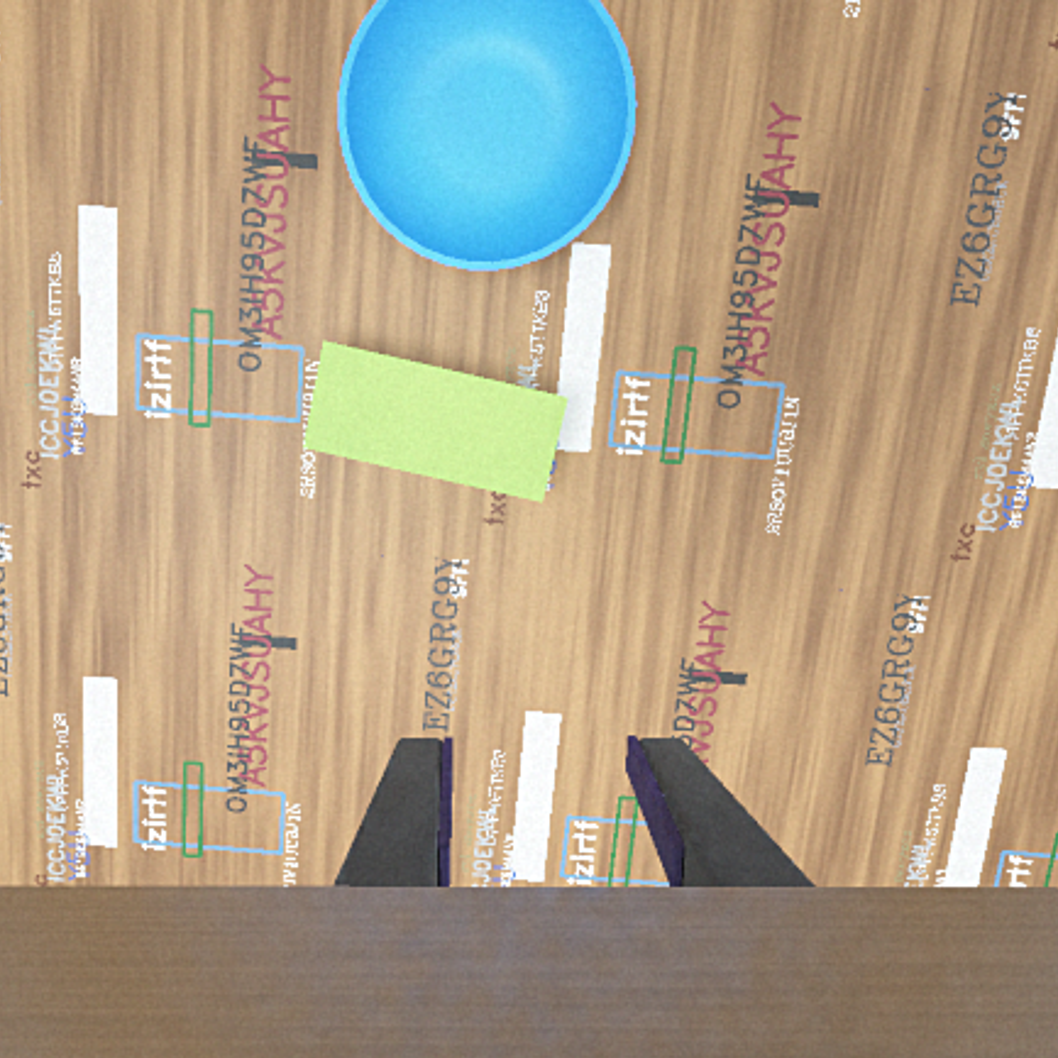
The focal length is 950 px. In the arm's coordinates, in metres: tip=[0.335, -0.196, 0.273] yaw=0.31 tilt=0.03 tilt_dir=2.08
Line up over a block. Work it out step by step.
Block: at (433, 421)
Going straight down, the gripper lands at: (491, 493)
Error right in the image ≈ -0.024 m
Error up in the image ≈ 0.033 m
Image right, in the arm's axes = (cos(yaw), sin(yaw)) = (cos(0.31), sin(0.31)) = (0.952, 0.305)
Image up, in the arm's axes = (-sin(yaw), cos(yaw)) = (-0.305, 0.952)
Move = error right × image right + error up × image up = -0.024 × (0.952, 0.305) + 0.033 × (-0.305, 0.952) = (-0.033, 0.024) m
Target = tip + move = (0.335, -0.196) + (-0.033, 0.024) = (0.302, -0.172) m
Distance to move = √((-0.033)² + 0.024²) = 0.041 m
Already lined up (within 0.02 m)? 0.041 ≥ 0.02, so no
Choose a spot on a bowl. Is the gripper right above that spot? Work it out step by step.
Bowl: at (487, 123)
Going straight down, the gripper lands at: (491, 493)
Error right in the image ≈ -0.001 m
Error up in the image ≈ 0.150 m
Image right, in the arm's axes = (cos(yaw), sin(yaw)) = (cos(0.31), sin(0.31)) = (0.952, 0.305)
Image up, in the arm's axes = (-sin(yaw), cos(yaw)) = (-0.305, 0.952)
Move = error right × image right + error up × image up = -0.001 × (0.952, 0.305) + 0.150 × (-0.305, 0.952) = (-0.047, 0.142) m
Target = tip + move = (0.335, -0.196) + (-0.047, 0.142) = (0.288, -0.054) m
Distance to move = √((-0.047)² + 0.142²) = 0.150 m
Lined up (within 0.02 m)? 0.150 ≥ 0.02, so no
